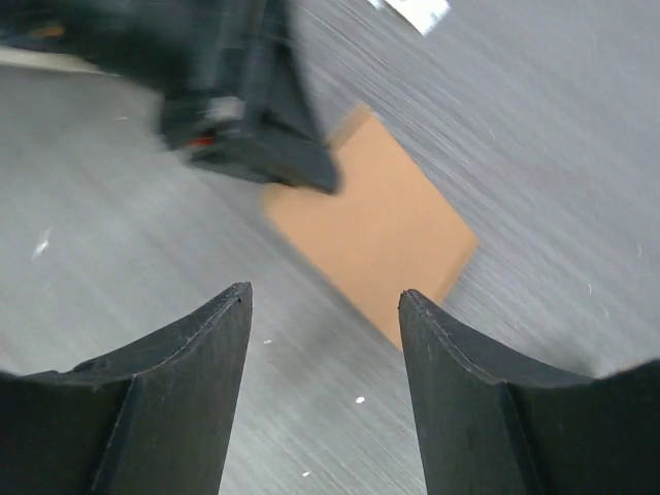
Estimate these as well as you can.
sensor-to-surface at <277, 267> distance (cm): 32
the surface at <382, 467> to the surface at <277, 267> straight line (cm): 16
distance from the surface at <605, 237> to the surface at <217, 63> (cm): 32
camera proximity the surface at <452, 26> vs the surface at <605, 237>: surface at <605, 237>
